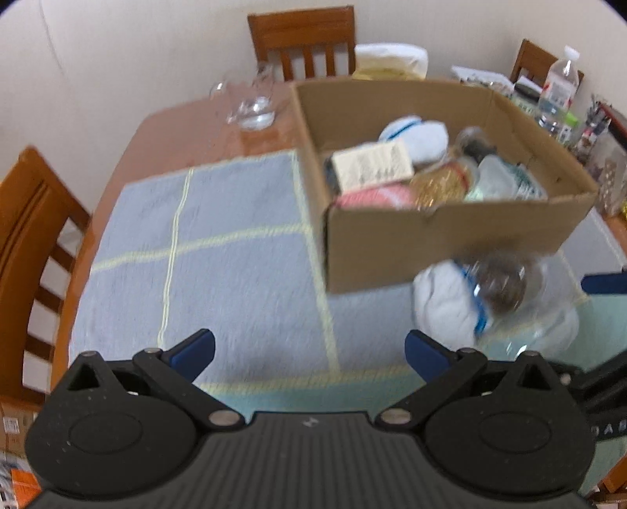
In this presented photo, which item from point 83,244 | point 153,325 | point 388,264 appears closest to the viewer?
point 388,264

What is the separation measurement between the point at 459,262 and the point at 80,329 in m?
0.372

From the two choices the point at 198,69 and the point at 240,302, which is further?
the point at 198,69

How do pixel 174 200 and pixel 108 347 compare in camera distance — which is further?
pixel 174 200

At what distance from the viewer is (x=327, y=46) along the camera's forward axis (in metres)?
0.866

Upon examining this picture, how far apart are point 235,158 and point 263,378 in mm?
299

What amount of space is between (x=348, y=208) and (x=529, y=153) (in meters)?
0.299

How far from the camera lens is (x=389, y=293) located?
0.246m

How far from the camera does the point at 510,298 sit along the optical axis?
17.1 centimetres

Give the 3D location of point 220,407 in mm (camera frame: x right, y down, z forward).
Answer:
(-22, 36, 64)

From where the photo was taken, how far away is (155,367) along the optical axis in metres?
0.080

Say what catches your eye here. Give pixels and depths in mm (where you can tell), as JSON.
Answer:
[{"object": "cardboard box", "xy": [438, 250], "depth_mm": 201}, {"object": "glass pitcher", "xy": [255, 101]}, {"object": "blue-grey towel", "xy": [219, 242], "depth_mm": 289}, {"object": "white rolled cloth", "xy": [443, 305], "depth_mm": 198}]

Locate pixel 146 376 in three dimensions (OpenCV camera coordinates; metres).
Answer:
(-0.052, 0.036, 0.076)

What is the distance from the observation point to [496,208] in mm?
165

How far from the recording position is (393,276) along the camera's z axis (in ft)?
0.745

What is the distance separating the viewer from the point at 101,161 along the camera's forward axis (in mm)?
1045

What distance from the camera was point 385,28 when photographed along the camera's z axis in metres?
0.851

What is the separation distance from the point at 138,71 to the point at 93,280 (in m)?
1.009
